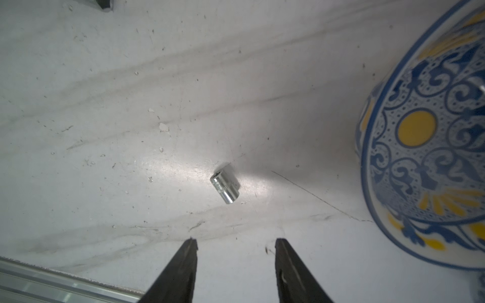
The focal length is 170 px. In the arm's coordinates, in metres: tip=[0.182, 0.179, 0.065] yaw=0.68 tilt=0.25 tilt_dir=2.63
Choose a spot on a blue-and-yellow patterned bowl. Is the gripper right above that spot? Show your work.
Blue-and-yellow patterned bowl: at (425, 146)
Spot straight below the gripper: (244, 198)
Offset right in the image ≈ 0.125 m
Offset up in the image ≈ 0.048 m
Image right, in the arm's axes = (cos(yaw), sin(yaw)) = (cos(0.68), sin(0.68)) = (0.778, 0.629)
Image up, in the arm's axes = (-sin(yaw), cos(yaw)) = (-0.629, 0.778)
Move = offset right * image right + offset up * image up = 0.125 * (0.778, 0.629) + 0.048 * (-0.629, 0.778) = (0.067, 0.116) m
Target = tip + move = (0.182, 0.179) + (0.067, 0.116) = (0.249, 0.295) m
Distance to move = sqrt(0.067^2 + 0.116^2) = 0.134 m
Lined up (within 0.02 m)? 0.134 >= 0.02, so no
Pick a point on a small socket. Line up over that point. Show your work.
Small socket: at (225, 187)
Spot straight below the gripper: (244, 198)
Offset right in the image ≈ -0.015 m
Offset up in the image ≈ 0.012 m
Image right, in the arm's axes = (cos(yaw), sin(yaw)) = (cos(0.68), sin(0.68)) = (0.778, 0.629)
Image up, in the arm's axes = (-sin(yaw), cos(yaw)) = (-0.629, 0.778)
Move = offset right * image right + offset up * image up = -0.015 * (0.778, 0.629) + 0.012 * (-0.629, 0.778) = (-0.019, 0.000) m
Target = tip + move = (0.182, 0.179) + (-0.019, 0.000) = (0.163, 0.179) m
Distance to move = sqrt((-0.019)^2 + 0.000^2) = 0.019 m
Already lined up (within 0.02 m)? 0.019 < 0.02, so yes
